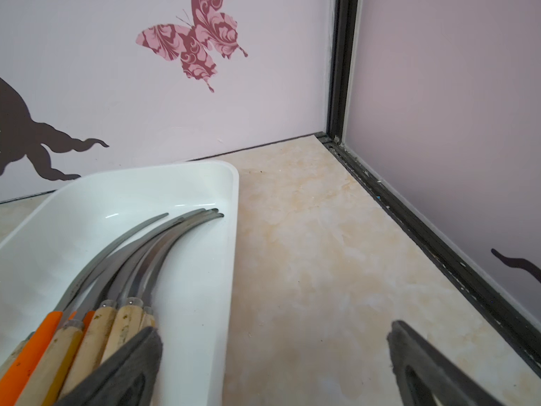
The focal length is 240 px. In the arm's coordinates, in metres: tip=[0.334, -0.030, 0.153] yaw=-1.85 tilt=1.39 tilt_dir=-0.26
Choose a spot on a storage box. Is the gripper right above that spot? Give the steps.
Storage box: at (197, 329)
Going straight down, the gripper lands: below the picture
Error right in the picture ≈ -0.093 m
Error up in the picture ≈ 0.072 m
Picture right, in the arm's axes = (cos(yaw), sin(yaw)) = (cos(-1.85), sin(-1.85)) = (-0.276, -0.961)
Picture up, in the arm's axes = (-sin(yaw), cos(yaw)) = (0.961, -0.276)
Move = error right * picture right + error up * picture up = -0.093 * (-0.276, -0.961) + 0.072 * (0.961, -0.276) = (0.095, 0.070) m
Target = tip + move = (0.334, -0.030) + (0.095, 0.070) = (0.429, 0.040) m
Length of the move = sqrt(0.095^2 + 0.070^2) = 0.118 m
Lined up (within 0.02 m)? 0.118 >= 0.02, so no
